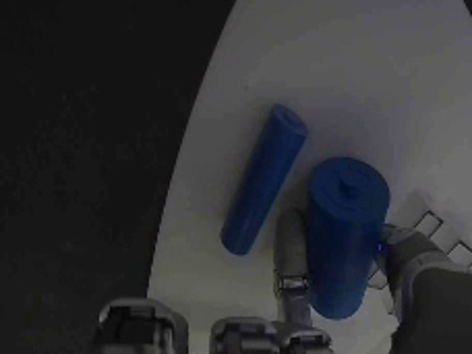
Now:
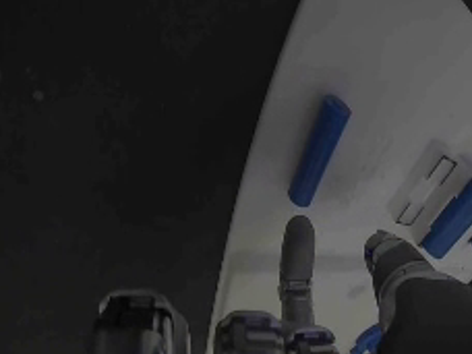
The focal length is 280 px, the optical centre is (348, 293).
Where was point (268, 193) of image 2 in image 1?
[195, 235]
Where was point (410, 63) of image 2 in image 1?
[394, 82]
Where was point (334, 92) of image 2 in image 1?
[285, 103]
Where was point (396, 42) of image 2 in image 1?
[377, 49]
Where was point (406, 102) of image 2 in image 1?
[385, 135]
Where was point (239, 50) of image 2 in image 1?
[160, 32]
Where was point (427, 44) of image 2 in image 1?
[417, 61]
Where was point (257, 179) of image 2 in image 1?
[180, 214]
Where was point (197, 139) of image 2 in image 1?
[105, 151]
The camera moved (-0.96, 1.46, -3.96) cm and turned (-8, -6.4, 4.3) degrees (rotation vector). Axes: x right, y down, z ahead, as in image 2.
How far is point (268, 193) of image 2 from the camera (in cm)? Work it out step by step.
Same point in image 1: (195, 235)
Lens distortion: too large to triangulate
Depth ≈ 15.3 cm
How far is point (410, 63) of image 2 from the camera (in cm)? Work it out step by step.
Same point in image 1: (394, 82)
Lens distortion: too large to triangulate
Depth ≈ 12.6 cm
